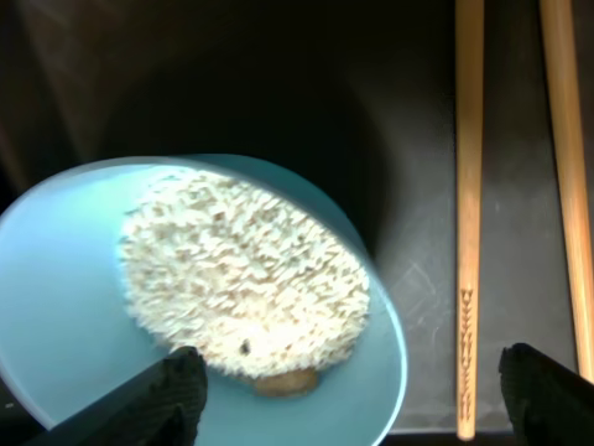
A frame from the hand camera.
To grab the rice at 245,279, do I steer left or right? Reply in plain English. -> Aligning the TCP with the rice at 245,279 requires a shift to the left.
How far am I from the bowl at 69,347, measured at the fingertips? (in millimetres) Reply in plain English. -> The gap from the gripper tips to the bowl at 69,347 is around 94 mm.
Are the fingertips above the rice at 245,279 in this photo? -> No.
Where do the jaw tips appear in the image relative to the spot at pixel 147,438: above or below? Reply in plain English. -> In the image, the jaw tips are above the spot at pixel 147,438.
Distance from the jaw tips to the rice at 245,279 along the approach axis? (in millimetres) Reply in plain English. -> Moving straight along its axis, the tool tip reaches the level of the rice at 245,279 after 49 mm.
